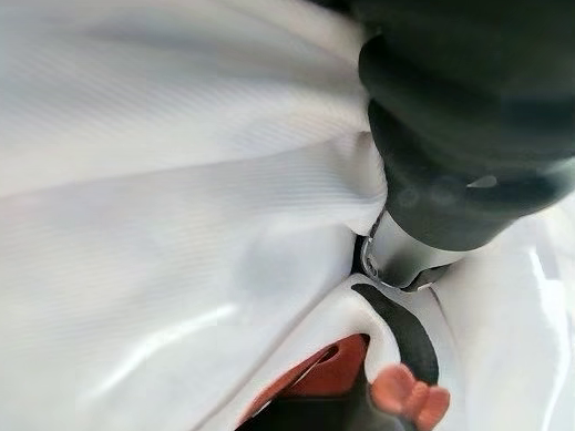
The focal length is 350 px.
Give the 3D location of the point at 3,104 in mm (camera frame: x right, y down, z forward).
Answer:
(-56, -22, 71)

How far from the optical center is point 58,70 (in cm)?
7.3

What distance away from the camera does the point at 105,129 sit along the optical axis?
0.07 m

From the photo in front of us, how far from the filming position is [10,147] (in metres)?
0.07

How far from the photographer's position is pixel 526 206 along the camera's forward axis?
7.8 centimetres

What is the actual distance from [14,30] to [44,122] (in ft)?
0.07

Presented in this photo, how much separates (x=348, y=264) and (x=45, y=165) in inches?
2.82

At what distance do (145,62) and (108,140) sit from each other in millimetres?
18

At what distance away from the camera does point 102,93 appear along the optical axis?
0.07 meters

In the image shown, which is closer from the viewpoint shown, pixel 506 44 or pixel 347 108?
pixel 506 44

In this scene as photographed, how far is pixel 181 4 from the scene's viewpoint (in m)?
0.07

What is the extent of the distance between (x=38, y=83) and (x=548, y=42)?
0.294 feet

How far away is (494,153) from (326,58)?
0.04 metres

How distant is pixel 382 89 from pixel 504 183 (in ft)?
0.12

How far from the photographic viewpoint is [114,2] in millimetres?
75

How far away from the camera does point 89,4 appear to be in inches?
2.97

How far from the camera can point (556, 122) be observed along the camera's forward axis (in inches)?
2.36

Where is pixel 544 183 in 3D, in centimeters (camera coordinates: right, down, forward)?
(5.7, -0.7, 7.6)

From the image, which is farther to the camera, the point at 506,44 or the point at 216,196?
the point at 216,196

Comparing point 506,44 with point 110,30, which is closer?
point 506,44

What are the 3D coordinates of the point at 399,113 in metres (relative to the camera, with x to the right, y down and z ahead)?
(0.023, -0.020, 0.070)
